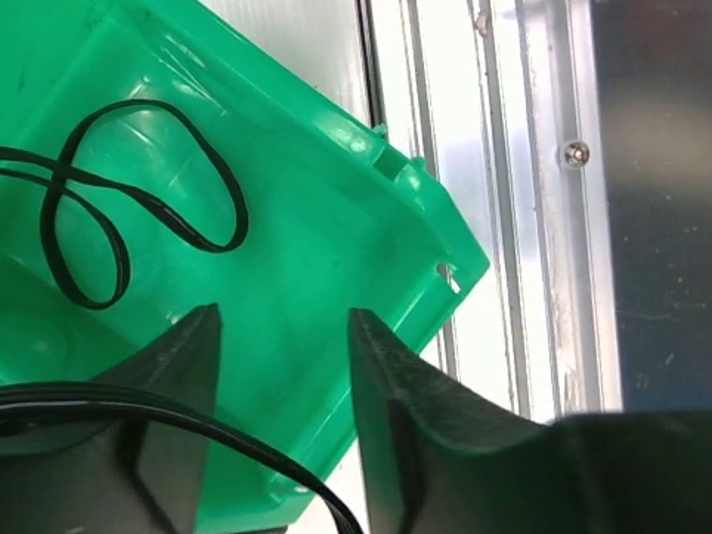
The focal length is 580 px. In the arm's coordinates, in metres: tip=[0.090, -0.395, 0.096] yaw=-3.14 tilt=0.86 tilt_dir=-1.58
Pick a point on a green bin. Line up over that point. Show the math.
Green bin: pixel (316, 231)
Going straight down, the gripper lands at: (287, 287)
Offset right in the image: about 0.011 m
Offset up in the image: about 0.022 m
Image right, in the arm's axes = (cos(yaw), sin(yaw)) = (cos(-3.14), sin(-3.14)) = (-1.000, -0.002)
Image up, in the arm's axes = (-sin(yaw), cos(yaw)) = (0.002, -1.000)
Move = offset right * image right + offset up * image up = 0.011 * (-1.000, -0.002) + 0.022 * (0.002, -1.000) = (-0.011, -0.022) m
Goal = tip + move = (0.090, -0.395) + (-0.011, -0.022) = (0.079, -0.417) m
Distance to move = sqrt((-0.011)^2 + (-0.022)^2) = 0.025 m
Lined up before moving (within 0.02 m)? 0.025 >= 0.02, so no
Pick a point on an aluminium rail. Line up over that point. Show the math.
Aluminium rail: pixel (494, 187)
Going straight down, the gripper lands at: (287, 287)
Offset right in the image: about 0.083 m
Offset up in the image: about 0.040 m
Image right, in the arm's axes = (cos(yaw), sin(yaw)) = (cos(-3.14), sin(-3.14)) = (-1.000, -0.002)
Image up, in the arm's axes = (-sin(yaw), cos(yaw)) = (0.002, -1.000)
Move = offset right * image right + offset up * image up = 0.083 * (-1.000, -0.002) + 0.040 * (0.002, -1.000) = (-0.083, -0.040) m
Goal = tip + move = (0.090, -0.395) + (-0.083, -0.040) = (0.007, -0.435) m
Distance to move = sqrt((-0.083)^2 + (-0.040)^2) = 0.092 m
Lined up before moving (within 0.02 m)? 0.092 >= 0.02, so no
